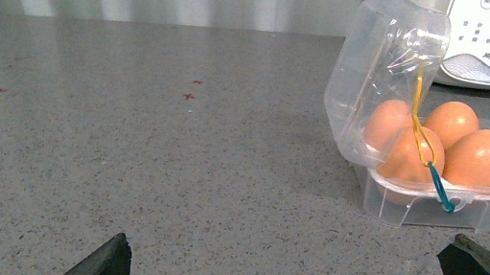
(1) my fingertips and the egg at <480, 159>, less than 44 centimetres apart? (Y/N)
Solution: Y
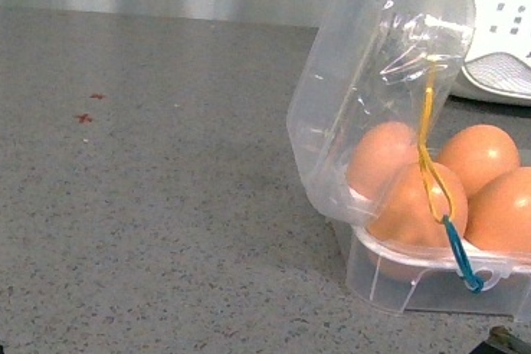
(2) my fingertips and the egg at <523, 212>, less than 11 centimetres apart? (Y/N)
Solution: N
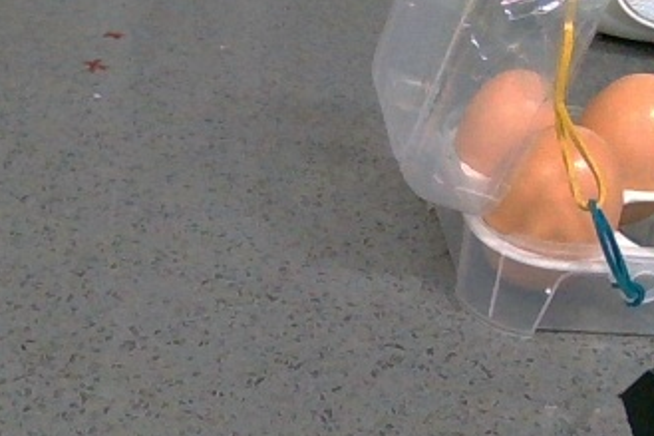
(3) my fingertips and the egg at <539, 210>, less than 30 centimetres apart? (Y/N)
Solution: Y
